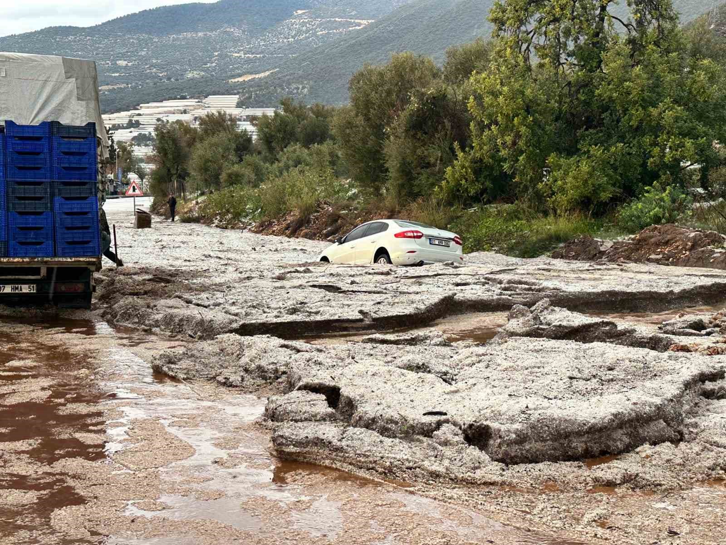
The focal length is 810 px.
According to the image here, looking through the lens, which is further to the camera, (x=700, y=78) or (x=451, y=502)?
(x=700, y=78)

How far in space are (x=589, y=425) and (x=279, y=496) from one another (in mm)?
2094

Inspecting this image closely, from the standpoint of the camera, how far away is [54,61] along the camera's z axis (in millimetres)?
12391

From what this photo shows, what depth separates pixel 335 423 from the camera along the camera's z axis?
239 inches

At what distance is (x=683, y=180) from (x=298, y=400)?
63.2ft

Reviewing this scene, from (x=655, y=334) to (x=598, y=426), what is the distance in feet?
12.6

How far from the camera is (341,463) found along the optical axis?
17.8ft

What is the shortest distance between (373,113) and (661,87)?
13041mm

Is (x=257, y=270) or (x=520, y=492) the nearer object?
(x=520, y=492)

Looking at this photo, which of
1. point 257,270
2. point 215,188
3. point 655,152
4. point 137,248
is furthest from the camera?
point 215,188

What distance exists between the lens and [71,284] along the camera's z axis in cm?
1238

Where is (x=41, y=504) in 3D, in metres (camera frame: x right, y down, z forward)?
(-1.86, 1.34, 4.70)

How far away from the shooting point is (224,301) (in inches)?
481

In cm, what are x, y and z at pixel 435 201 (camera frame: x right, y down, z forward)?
(250, -244, 2791)

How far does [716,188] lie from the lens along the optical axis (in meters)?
22.5

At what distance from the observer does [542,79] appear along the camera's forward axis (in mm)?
25328

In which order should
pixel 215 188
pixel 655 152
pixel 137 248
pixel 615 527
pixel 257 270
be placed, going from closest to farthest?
1. pixel 615 527
2. pixel 257 270
3. pixel 655 152
4. pixel 137 248
5. pixel 215 188

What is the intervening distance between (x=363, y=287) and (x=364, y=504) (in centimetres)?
909

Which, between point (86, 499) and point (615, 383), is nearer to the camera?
point (86, 499)

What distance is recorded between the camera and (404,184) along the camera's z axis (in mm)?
29938

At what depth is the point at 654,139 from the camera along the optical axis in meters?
22.8

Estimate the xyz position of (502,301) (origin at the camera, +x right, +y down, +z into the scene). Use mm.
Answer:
(2158, 447, 12609)

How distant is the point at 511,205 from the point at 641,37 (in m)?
6.27
